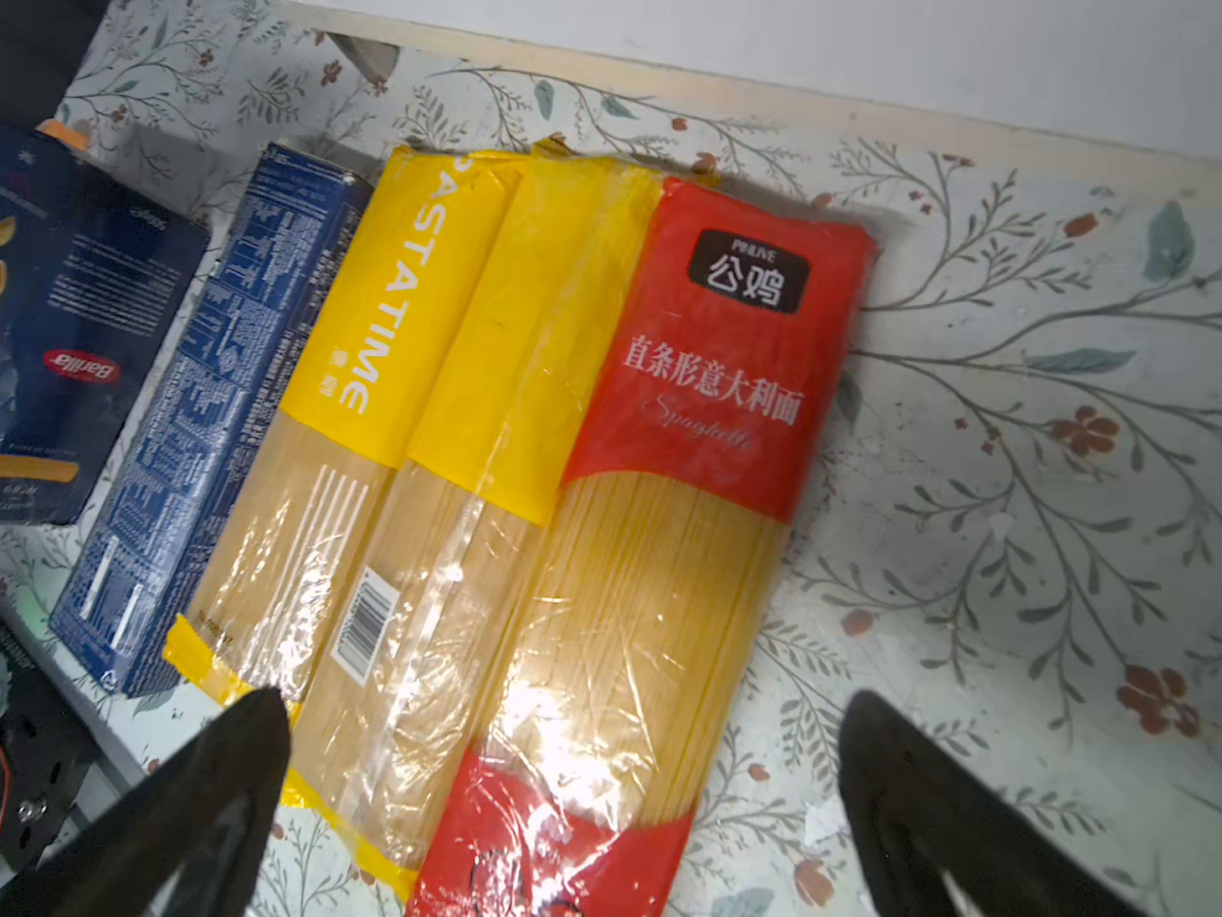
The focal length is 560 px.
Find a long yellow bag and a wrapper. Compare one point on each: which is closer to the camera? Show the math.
Long yellow bag: at (416, 639), depth ≈ 22.2 cm
Wrapper: at (567, 821), depth ≈ 18.9 cm
Comparison: 18.9 < 22.2
Closer to the camera: wrapper
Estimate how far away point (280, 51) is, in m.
0.373
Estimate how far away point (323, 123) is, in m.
0.344
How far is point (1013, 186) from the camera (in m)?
0.206
